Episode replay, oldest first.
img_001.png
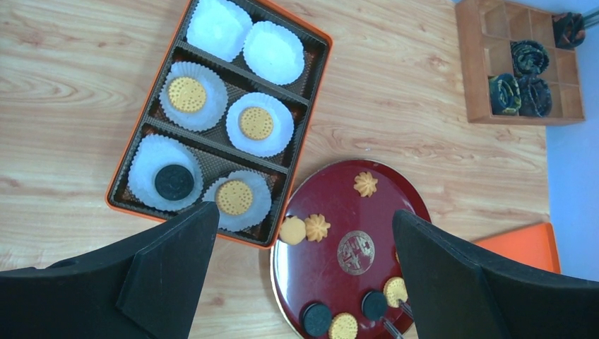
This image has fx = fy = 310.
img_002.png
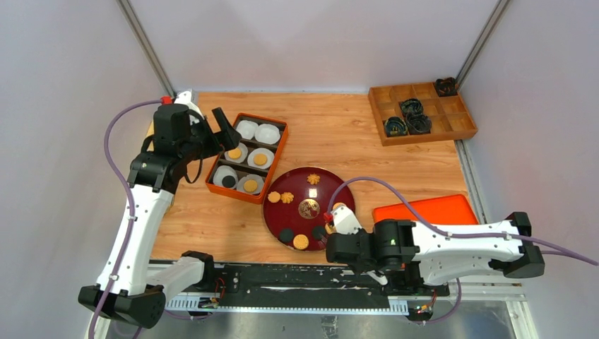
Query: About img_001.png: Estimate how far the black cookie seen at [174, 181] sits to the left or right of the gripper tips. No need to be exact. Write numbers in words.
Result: Left: one hundred sixty-seven millimetres.
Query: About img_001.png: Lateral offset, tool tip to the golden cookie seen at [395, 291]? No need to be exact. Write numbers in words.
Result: Right: one hundred forty-eight millimetres.
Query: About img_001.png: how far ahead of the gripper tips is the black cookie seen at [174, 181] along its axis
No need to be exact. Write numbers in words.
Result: One hundred fifty-two millimetres.
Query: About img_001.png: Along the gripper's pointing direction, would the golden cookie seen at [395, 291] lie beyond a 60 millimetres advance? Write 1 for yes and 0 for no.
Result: 1
